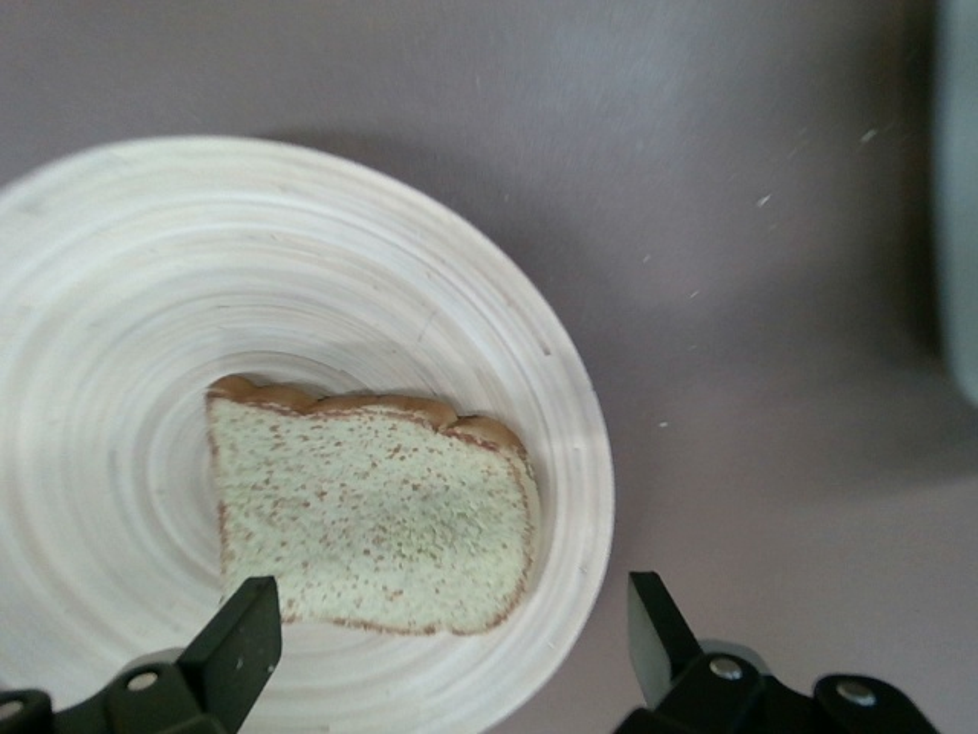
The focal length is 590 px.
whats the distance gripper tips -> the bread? I estimate 0.100 m.
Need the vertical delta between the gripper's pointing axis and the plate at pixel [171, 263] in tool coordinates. 0.093 m up in the tool frame.
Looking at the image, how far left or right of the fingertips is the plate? About 0.117 m left.
